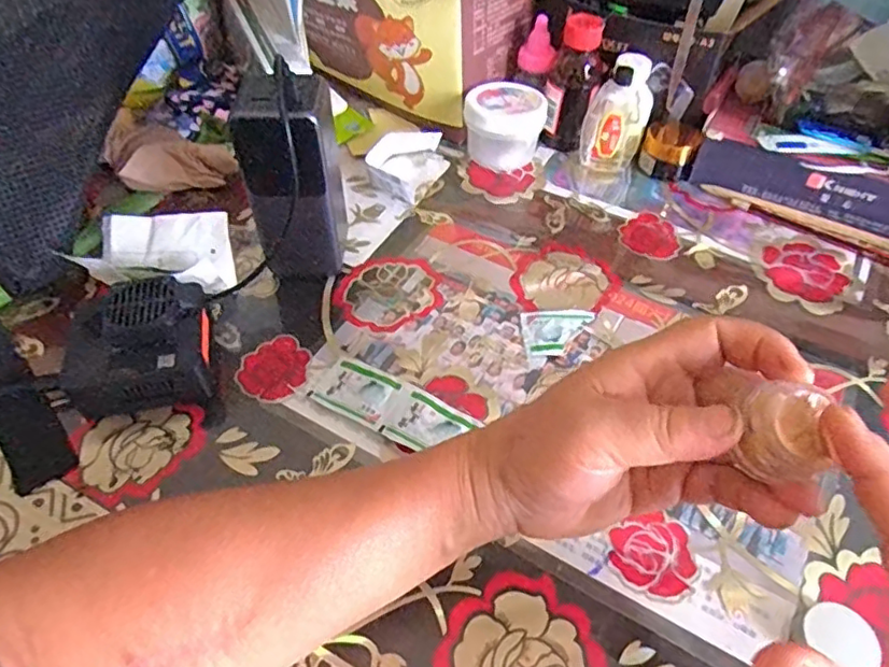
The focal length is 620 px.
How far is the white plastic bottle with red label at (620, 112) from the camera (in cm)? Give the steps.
Endpoints: (640, 53), (597, 171)
Physical span ≈ 10.5 cm
Span in the image = √((640 - 597)² + (171 - 53)²) = 126 px
Distance from the camera = focal length × physical span / span in the image = 620 × 10.5 / 126 = 51.7 cm
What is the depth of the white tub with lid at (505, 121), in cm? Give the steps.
Endpoints: (505, 81), (505, 172)
Physical span ≈ 7.9 cm
Span in the image = 172 - 81 = 91 px
Distance from the camera = focal length × physical span / span in the image = 620 × 7.9 / 91 = 53.8 cm
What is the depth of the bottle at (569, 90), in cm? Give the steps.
Endpoints: (594, 14), (553, 147)
Physical span ≈ 11.8 cm
Span in the image = √((594 - 553)² + (147 - 14)²) = 139 px
Distance from the camera = focal length × physical span / span in the image = 620 × 11.8 / 139 = 52.6 cm
